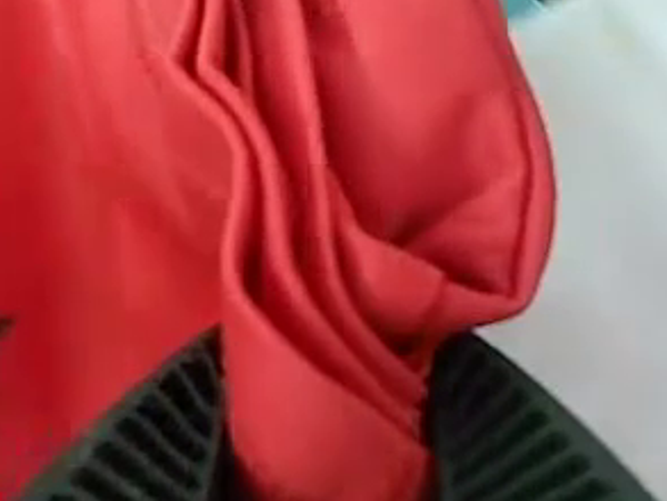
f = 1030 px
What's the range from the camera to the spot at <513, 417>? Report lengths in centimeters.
11.0 centimeters
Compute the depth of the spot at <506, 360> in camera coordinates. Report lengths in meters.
0.119 meters
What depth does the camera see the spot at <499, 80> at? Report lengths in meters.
0.122 meters
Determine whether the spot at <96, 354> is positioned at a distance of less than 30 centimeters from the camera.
yes
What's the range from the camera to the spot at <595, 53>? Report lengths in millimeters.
261 millimeters
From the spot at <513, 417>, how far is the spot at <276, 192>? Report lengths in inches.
1.4 inches
